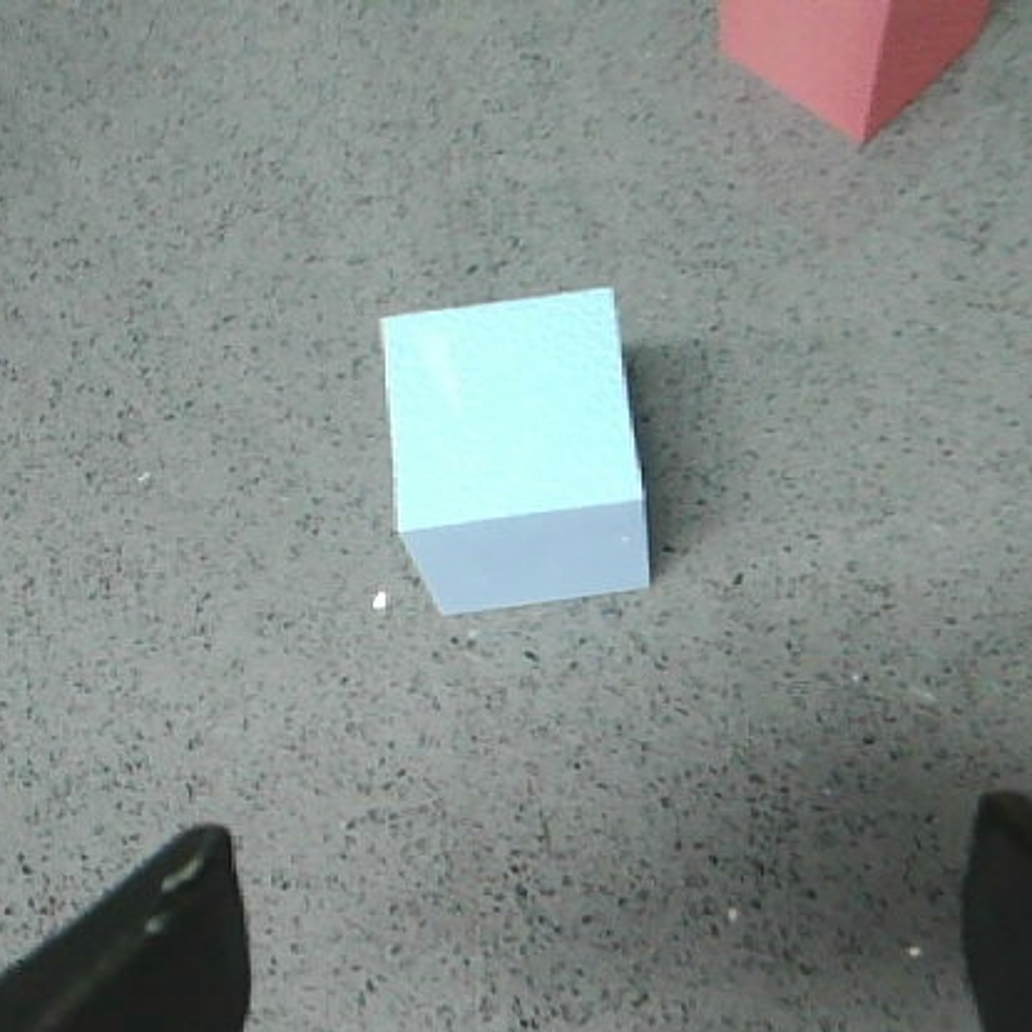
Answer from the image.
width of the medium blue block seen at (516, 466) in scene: 5.8 cm
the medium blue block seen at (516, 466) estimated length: 8.1 cm
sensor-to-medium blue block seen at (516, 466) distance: 29.5 cm
